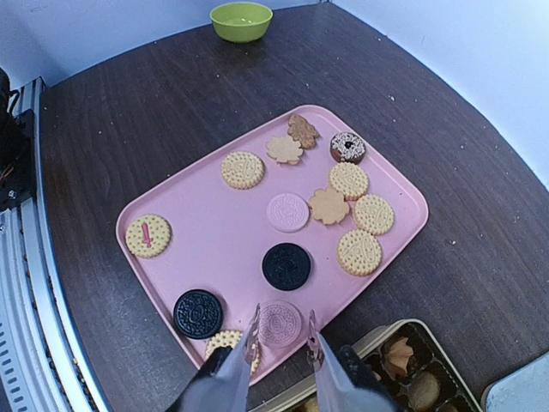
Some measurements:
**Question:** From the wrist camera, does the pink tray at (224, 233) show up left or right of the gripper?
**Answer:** Left

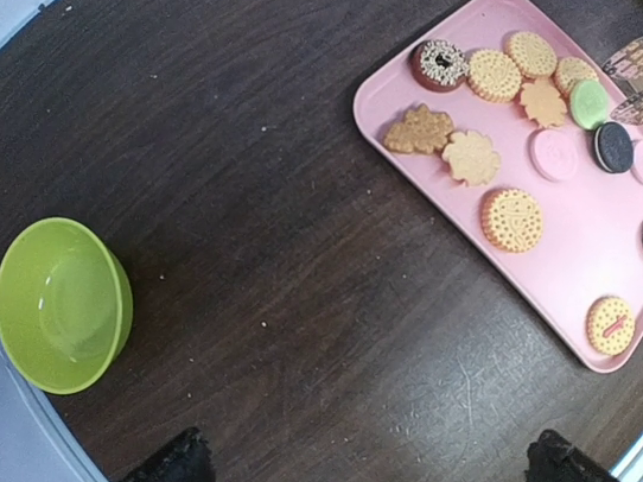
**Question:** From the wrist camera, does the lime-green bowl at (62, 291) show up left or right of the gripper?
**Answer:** Left

